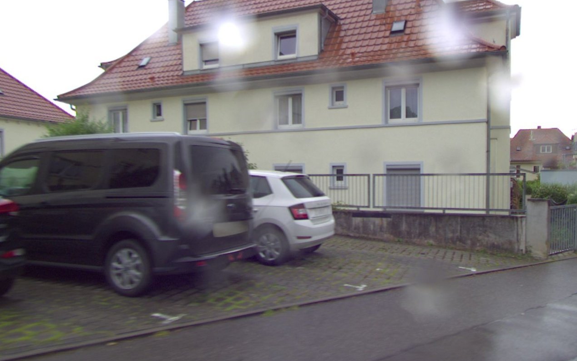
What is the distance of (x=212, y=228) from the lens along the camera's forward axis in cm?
540

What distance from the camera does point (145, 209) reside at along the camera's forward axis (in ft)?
16.6

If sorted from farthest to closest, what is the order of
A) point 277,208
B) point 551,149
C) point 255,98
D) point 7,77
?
point 551,149, point 7,77, point 255,98, point 277,208

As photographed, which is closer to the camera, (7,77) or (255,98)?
(255,98)

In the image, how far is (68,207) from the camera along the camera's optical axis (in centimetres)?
556

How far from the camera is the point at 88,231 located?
537cm

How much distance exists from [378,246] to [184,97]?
12.3m

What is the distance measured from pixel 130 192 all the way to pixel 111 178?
0.99 feet

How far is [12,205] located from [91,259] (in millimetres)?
981

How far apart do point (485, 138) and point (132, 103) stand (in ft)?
47.7

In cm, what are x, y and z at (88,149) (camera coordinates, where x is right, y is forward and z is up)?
(-238, 560, 36)

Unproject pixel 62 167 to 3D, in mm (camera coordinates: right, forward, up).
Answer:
(-2838, 5928, 152)

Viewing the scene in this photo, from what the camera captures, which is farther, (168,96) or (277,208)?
(168,96)

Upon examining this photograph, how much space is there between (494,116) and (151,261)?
1418 centimetres

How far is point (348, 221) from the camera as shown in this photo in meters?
11.0

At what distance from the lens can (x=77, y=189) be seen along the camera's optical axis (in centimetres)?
554

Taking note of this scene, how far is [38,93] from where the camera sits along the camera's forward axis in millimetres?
31659

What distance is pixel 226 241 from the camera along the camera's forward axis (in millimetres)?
5495

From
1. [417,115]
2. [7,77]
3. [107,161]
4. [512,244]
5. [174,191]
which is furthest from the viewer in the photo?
[7,77]

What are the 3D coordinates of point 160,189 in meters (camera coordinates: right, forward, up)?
(-1.37, 5.01, -0.09)

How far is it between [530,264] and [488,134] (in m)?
6.62

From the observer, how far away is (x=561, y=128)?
6091 cm

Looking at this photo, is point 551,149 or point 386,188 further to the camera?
point 551,149
